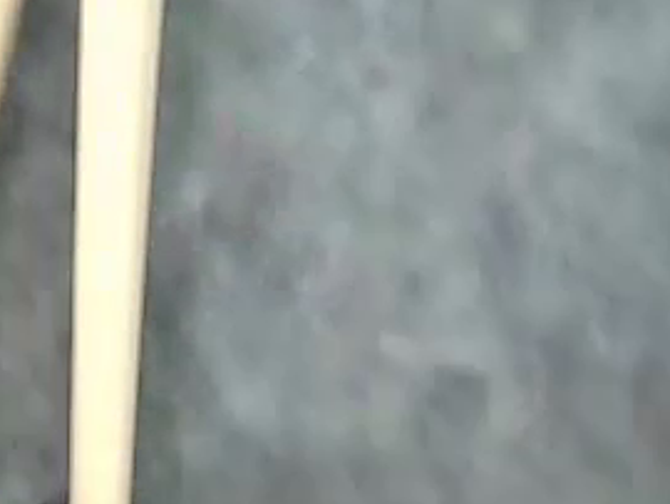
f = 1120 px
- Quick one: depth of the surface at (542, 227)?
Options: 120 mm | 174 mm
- 120 mm
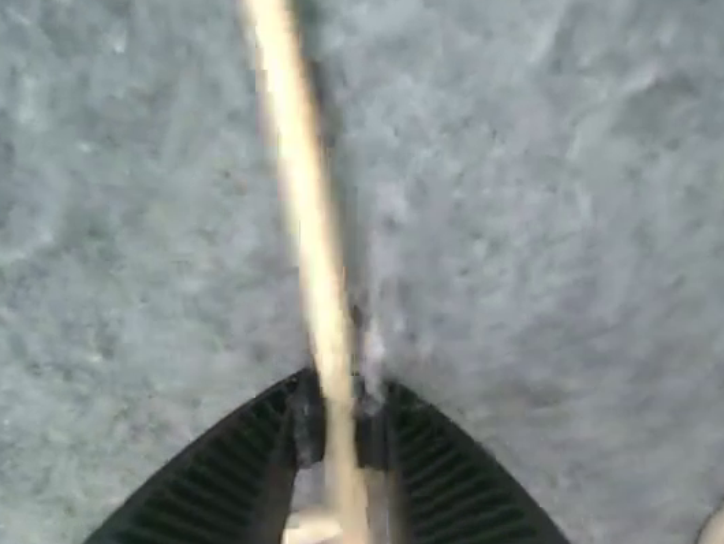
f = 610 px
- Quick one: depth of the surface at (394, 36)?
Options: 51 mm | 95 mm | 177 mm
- 95 mm
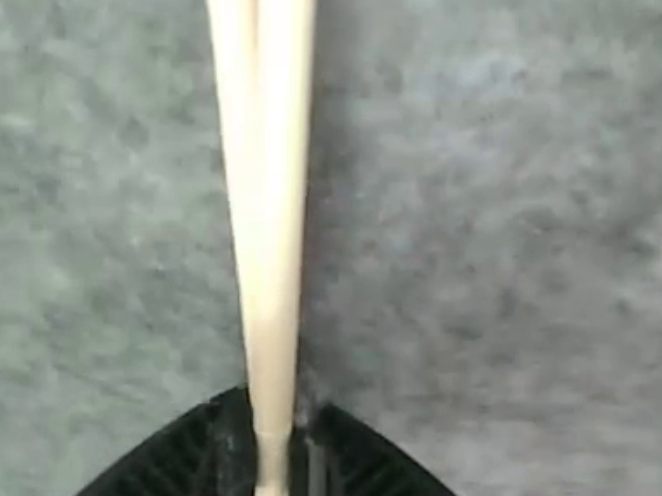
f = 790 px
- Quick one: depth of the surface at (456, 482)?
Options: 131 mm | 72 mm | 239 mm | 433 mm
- 131 mm
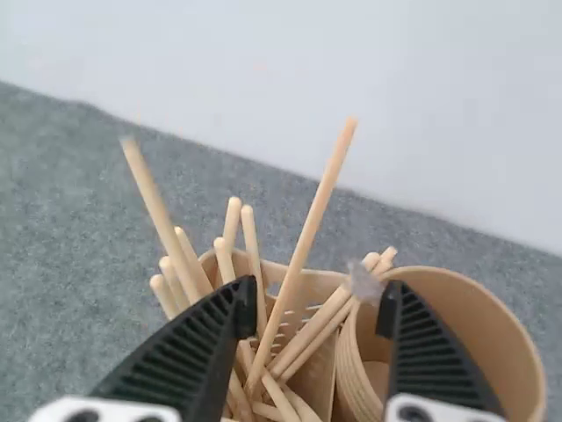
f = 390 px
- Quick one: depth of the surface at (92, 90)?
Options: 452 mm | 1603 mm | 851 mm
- 452 mm
